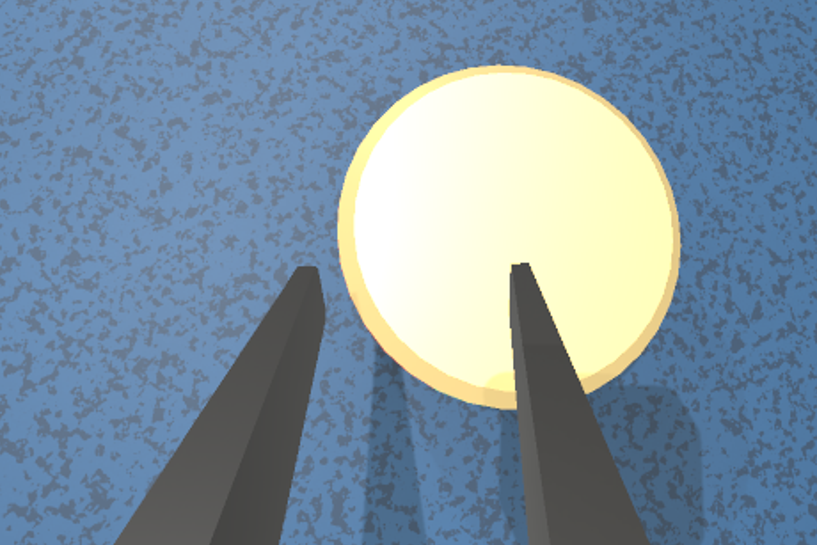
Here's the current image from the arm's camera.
<question>The can, relative to the gripper: left side or right side?</question>
<answer>Right</answer>
<question>What is the forward (approach-axis) distance from the jaw tips to the can? Measure in metres.</question>
<answer>Roughly 0.030 metres</answer>
<question>How big is the gap between the gripper tips and point (x=551, y=236)? Measure in metres.</question>
<answer>Roughly 0.040 metres</answer>
